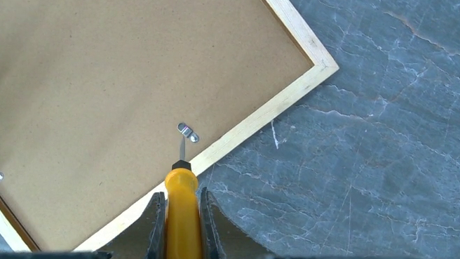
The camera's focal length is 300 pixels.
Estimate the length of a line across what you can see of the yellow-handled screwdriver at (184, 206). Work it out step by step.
Real size ~ 1.2 cm
Edge pixels: (167, 206), (198, 206)
Size in pixels = 198 - 167 = 31 px
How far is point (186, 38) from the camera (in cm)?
27.2
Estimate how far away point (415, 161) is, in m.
0.27
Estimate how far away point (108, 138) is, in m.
0.28
